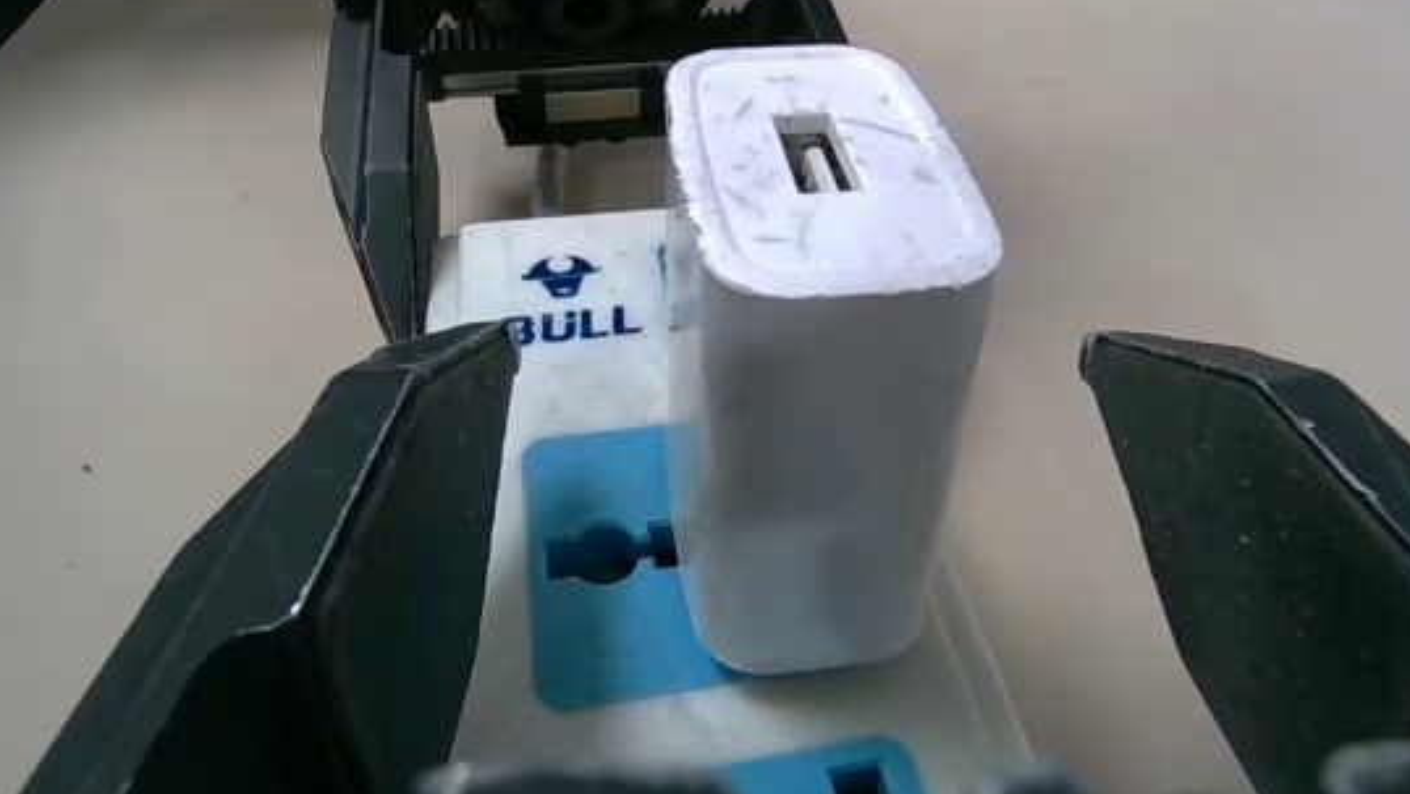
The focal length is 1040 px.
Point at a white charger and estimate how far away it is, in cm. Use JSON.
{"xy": [832, 234], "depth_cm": 8.1}
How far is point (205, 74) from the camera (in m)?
0.249
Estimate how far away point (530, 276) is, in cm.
14.7
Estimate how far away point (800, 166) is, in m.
0.097
